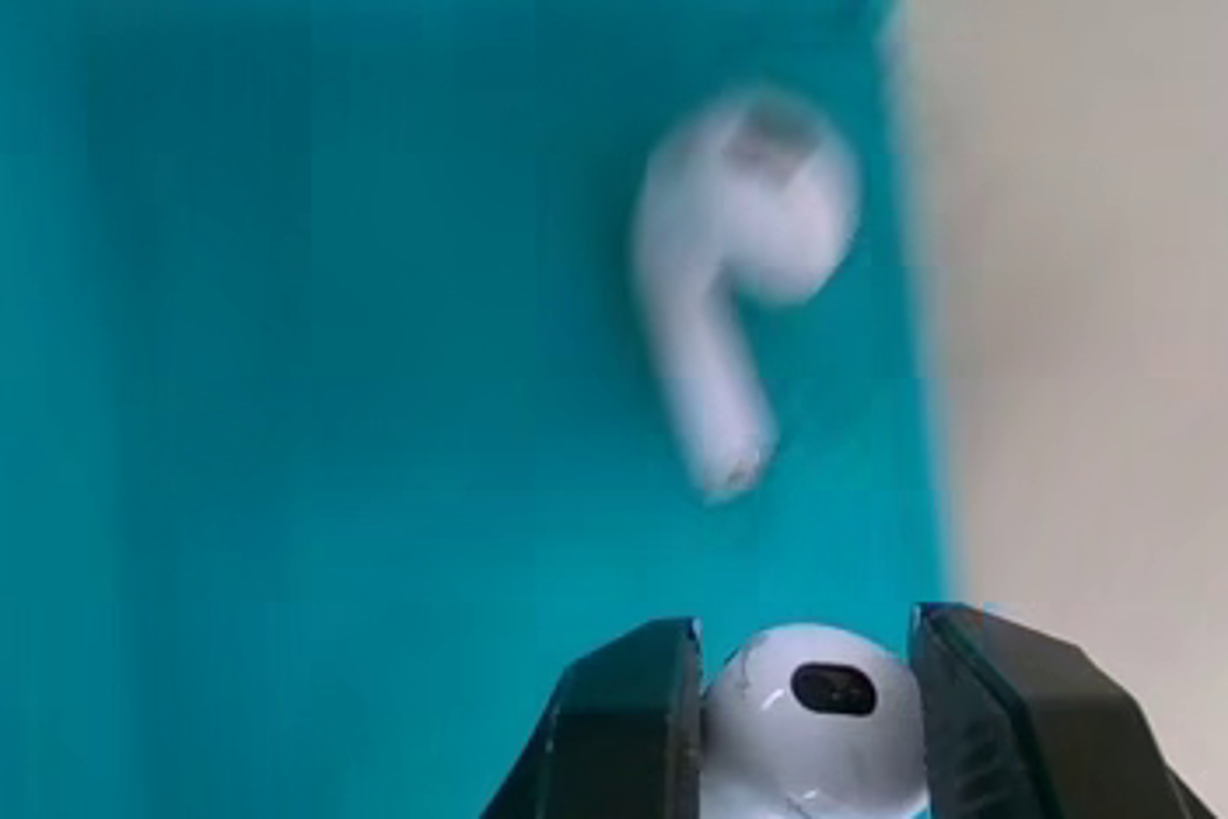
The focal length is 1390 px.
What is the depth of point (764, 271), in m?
0.153
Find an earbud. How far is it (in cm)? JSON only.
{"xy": [746, 204], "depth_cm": 15.0}
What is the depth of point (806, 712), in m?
0.094
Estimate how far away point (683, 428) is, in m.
0.156
